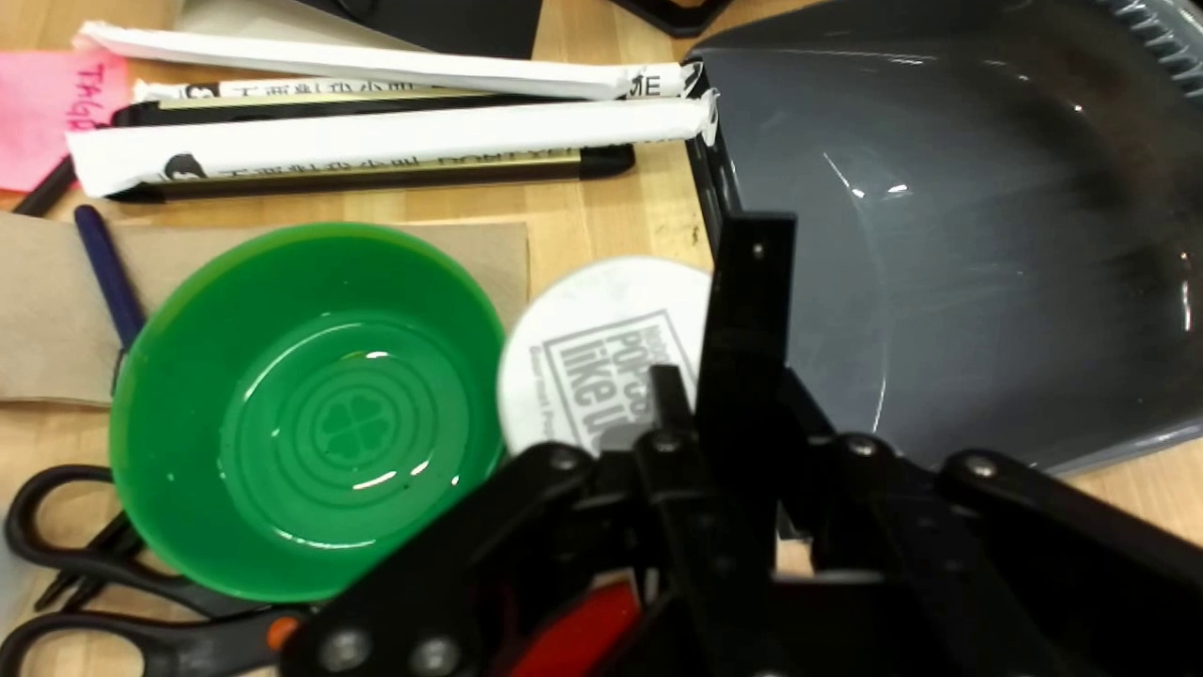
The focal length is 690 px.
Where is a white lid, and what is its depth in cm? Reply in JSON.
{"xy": [616, 321], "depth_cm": 19.2}
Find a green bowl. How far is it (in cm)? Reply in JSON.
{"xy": [306, 431], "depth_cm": 25.1}
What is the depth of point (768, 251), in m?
0.144
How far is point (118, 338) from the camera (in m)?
0.268
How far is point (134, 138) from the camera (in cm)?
27.0
